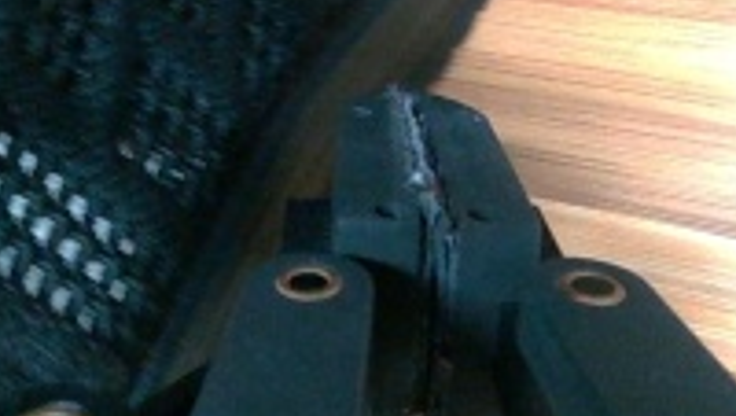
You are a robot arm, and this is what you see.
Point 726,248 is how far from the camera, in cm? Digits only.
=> 12.4
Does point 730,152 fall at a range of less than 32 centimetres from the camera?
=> Yep.
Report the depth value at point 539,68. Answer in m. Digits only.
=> 0.143
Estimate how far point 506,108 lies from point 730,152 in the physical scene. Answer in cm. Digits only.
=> 3.7
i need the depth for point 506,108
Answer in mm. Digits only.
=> 141
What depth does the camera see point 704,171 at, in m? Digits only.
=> 0.130
